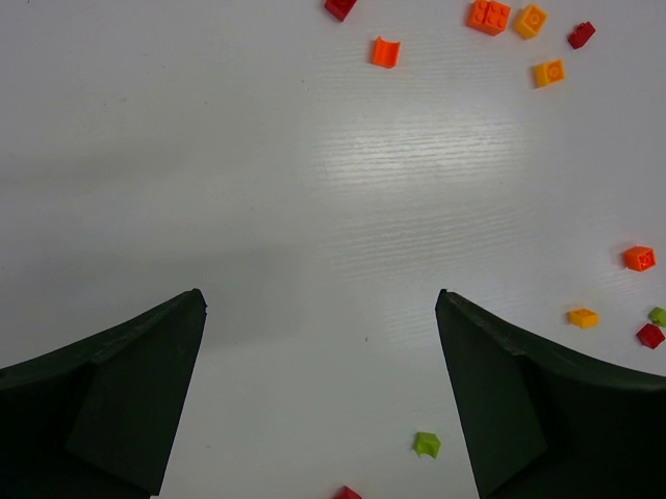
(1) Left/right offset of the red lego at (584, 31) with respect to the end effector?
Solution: Right 19.3 centimetres
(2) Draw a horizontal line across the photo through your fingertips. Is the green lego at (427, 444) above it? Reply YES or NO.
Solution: NO
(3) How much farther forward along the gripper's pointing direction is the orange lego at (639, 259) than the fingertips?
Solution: 13.0 centimetres
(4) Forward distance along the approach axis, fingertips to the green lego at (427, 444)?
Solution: 1.2 centimetres
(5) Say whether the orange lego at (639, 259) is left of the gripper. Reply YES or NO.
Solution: NO
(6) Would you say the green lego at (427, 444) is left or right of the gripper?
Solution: Right
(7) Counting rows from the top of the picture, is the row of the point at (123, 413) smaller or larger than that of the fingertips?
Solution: Larger
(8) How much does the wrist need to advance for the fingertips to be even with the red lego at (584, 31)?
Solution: 23.5 centimetres
